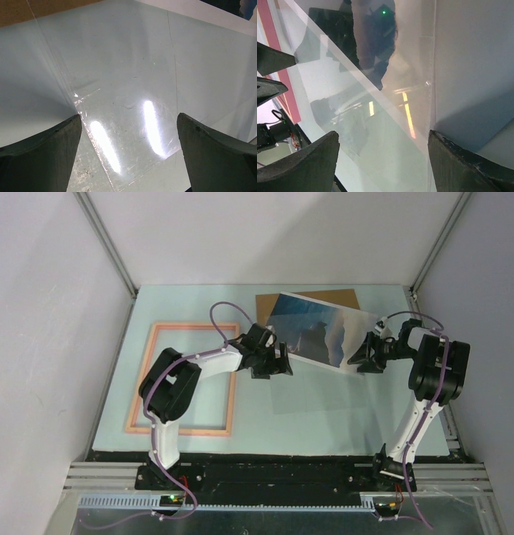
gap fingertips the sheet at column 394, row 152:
0.064 m
